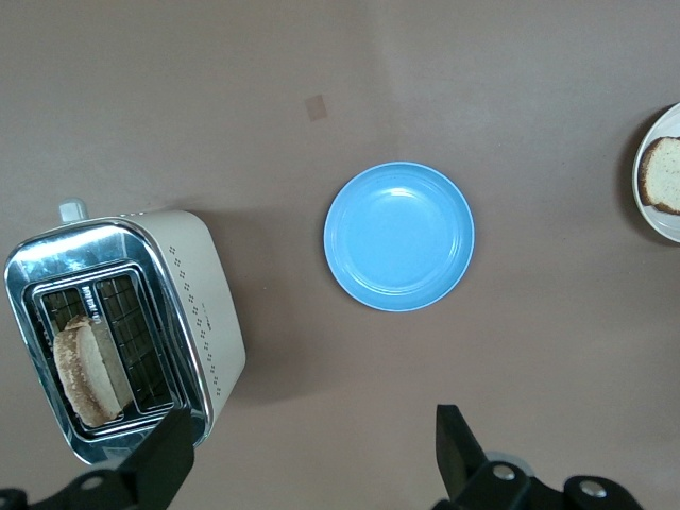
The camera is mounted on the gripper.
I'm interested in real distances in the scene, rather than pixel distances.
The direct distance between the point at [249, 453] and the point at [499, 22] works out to 69.4 centimetres.
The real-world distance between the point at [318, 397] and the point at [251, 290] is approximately 18.6 centimetres.
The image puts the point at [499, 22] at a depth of 52.5 centimetres.
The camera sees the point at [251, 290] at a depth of 57.5 centimetres.
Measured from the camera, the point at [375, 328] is 58.8 centimetres away.
